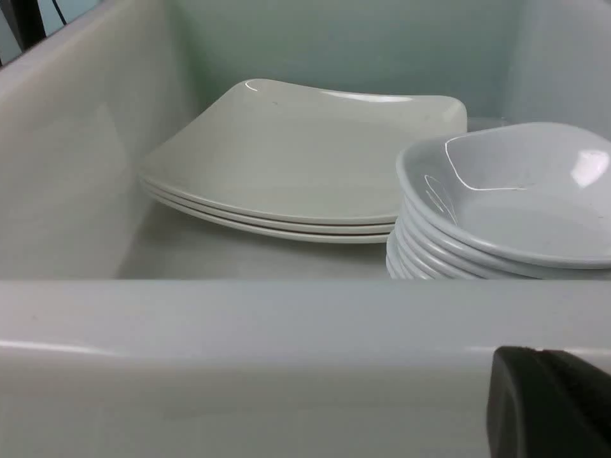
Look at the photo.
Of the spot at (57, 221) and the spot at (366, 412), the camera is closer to the spot at (366, 412).
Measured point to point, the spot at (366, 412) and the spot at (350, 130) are 16.0 inches apart.
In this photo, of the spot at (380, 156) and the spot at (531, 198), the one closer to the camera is the spot at (531, 198).
